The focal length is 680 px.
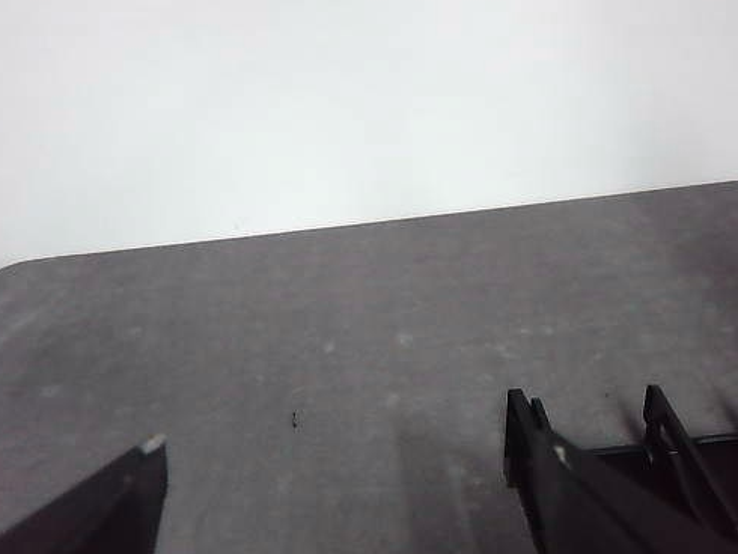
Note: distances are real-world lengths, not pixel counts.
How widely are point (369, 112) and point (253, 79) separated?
119 mm

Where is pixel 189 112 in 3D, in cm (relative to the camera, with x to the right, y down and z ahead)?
(-18.0, -16.5, 68.3)

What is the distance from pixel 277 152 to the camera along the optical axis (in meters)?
0.711

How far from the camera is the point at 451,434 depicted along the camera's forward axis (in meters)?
0.495

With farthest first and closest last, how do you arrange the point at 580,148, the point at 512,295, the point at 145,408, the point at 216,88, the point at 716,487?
the point at 580,148 → the point at 216,88 → the point at 512,295 → the point at 145,408 → the point at 716,487

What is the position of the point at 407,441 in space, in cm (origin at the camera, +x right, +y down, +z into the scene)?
(2.8, 12.0, 49.3)

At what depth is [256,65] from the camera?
0.662 metres

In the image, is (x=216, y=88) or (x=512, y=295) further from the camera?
(x=216, y=88)

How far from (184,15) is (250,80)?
82mm

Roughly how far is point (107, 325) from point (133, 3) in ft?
0.977

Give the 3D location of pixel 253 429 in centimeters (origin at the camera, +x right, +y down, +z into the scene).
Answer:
(-8.8, 11.6, 51.5)

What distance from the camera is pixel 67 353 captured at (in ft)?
2.008

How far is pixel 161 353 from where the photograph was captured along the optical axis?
23.65 inches

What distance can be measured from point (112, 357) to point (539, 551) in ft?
1.283

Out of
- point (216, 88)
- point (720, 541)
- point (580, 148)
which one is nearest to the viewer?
point (720, 541)

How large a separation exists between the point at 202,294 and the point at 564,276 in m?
0.347

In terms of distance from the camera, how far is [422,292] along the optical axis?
0.640 m

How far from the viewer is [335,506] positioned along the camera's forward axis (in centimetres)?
45.2

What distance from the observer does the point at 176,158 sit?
0.708 meters

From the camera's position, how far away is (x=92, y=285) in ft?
2.298

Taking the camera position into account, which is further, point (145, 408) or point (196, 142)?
point (196, 142)

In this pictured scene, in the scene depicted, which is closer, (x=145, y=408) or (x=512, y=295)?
(x=145, y=408)

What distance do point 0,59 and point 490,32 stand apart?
464mm
